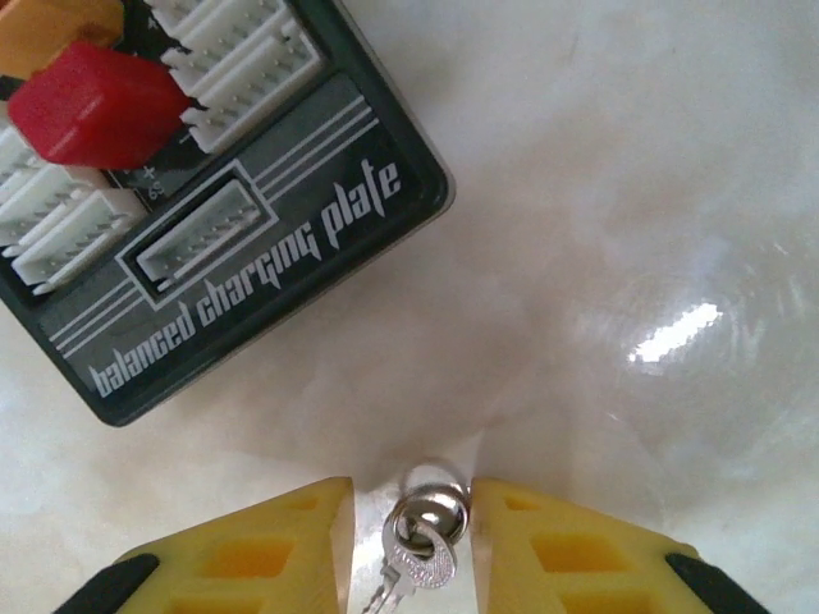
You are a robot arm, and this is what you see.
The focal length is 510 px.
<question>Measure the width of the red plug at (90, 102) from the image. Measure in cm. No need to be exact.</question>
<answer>2</answer>
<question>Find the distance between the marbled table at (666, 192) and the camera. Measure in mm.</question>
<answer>77</answer>
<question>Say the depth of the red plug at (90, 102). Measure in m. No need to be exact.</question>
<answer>0.06</answer>
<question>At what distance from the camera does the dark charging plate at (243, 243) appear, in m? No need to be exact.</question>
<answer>0.07</answer>
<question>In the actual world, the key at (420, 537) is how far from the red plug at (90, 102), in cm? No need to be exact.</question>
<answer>9</answer>
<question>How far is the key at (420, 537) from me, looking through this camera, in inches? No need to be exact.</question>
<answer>4</answer>
